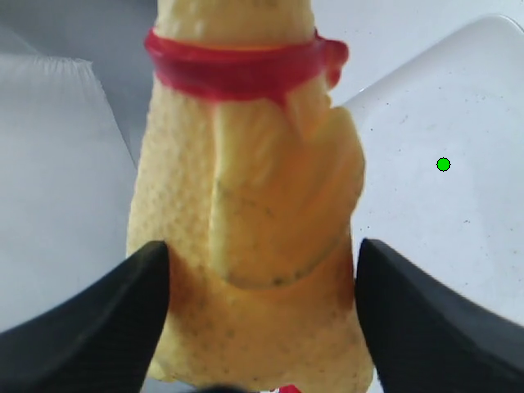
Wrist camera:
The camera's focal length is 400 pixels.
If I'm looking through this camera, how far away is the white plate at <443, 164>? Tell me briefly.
Maybe 324 millimeters.
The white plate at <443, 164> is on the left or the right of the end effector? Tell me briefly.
Confirmed: right.
